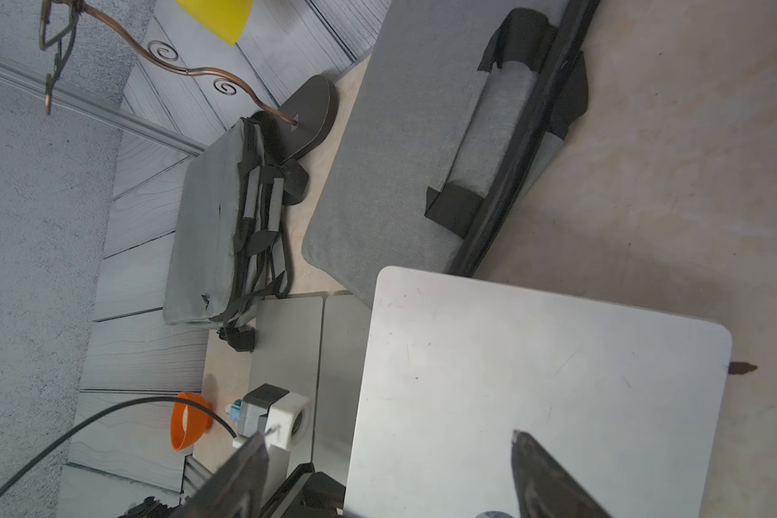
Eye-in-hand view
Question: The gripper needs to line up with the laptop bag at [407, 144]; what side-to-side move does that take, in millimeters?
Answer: Something like 16 millimeters right.

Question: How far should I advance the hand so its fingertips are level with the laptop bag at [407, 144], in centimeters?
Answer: Estimated 30.0 centimeters.

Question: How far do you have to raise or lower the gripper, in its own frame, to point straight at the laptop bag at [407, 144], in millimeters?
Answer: The gripper should go 45 millimeters up.

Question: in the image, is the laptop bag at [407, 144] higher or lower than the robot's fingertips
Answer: The laptop bag at [407, 144] is higher in the image.

